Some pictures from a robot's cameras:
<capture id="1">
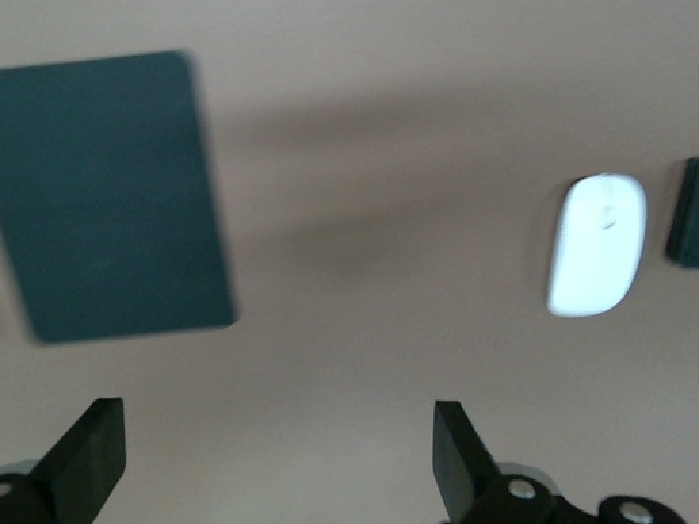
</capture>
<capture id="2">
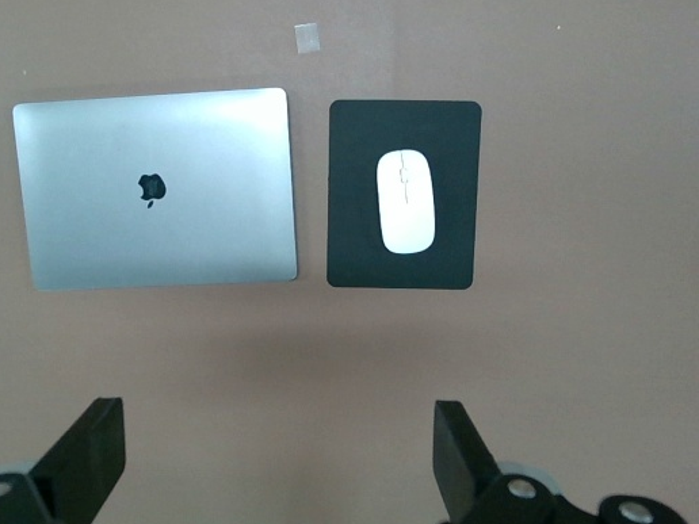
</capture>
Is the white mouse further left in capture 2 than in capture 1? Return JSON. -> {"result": "yes"}
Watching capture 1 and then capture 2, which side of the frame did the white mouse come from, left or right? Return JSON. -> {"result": "right"}
